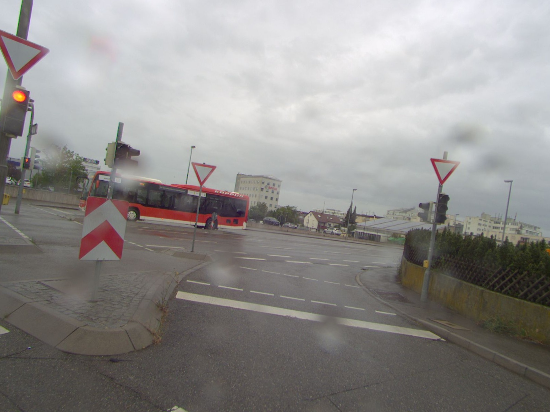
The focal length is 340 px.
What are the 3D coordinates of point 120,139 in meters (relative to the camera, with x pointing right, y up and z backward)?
(-3.77, 1.55, -8.45)

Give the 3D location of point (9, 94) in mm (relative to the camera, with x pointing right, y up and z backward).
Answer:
(-4747, 1923, -6292)

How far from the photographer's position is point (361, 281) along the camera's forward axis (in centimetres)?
1234

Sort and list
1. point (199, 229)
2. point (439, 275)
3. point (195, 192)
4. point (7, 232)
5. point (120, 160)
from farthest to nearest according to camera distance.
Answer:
point (195, 192) > point (199, 229) > point (7, 232) > point (439, 275) > point (120, 160)

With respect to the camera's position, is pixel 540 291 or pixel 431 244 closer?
pixel 540 291

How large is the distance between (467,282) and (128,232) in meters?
8.31

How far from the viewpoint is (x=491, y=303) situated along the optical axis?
293 inches

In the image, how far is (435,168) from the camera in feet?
32.0

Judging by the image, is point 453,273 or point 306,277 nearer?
point 453,273

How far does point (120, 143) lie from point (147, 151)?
440 cm

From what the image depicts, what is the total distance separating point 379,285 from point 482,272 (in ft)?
13.9

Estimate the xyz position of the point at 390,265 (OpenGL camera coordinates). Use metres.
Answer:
(7.15, -3.58, -20.66)

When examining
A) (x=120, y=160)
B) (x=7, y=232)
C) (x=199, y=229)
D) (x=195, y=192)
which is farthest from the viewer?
(x=195, y=192)

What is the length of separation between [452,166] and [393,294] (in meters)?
4.06

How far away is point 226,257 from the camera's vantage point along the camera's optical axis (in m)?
12.8

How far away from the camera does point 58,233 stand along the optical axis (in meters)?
3.99

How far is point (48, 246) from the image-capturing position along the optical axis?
9202 mm

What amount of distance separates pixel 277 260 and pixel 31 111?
33.9ft

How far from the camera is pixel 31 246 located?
7.93 m

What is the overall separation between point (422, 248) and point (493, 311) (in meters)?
4.62

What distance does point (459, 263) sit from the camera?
9.16m

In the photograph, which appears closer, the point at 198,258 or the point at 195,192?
the point at 198,258

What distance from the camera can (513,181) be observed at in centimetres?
2907
